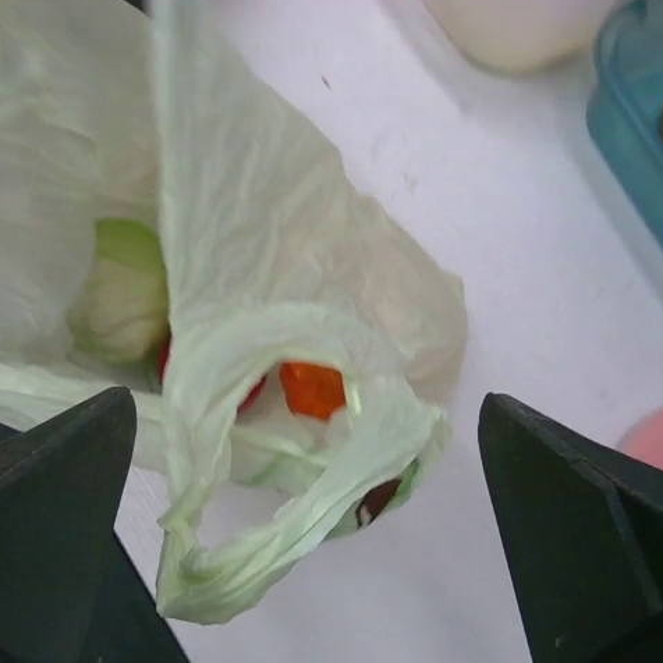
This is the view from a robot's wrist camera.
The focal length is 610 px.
Operator: Measuring x from the photo's centre, increasing to the left, is the cabbage's horizontal error positive or negative?
Robot: Positive.
Operator: After flipping this image so left swaps with right, is the cabbage on the right or left?
Robot: Right.
